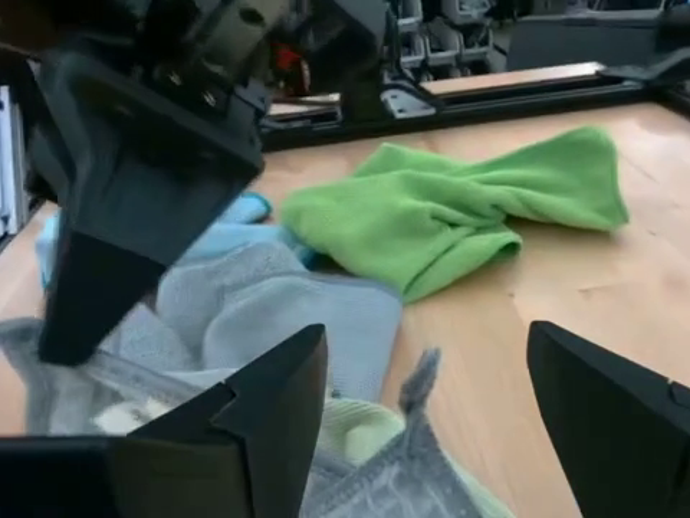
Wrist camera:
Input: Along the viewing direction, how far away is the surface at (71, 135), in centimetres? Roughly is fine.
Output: The surface at (71, 135) sits about 14 cm away.
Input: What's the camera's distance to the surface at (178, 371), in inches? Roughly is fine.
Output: Depth: 10 in.
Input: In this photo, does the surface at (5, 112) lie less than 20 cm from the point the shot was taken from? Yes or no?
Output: No
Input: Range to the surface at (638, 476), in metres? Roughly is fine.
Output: Roughly 0.06 m.
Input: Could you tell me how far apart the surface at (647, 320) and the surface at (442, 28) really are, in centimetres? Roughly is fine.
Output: About 212 cm.
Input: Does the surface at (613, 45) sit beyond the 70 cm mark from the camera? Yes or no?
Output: Yes
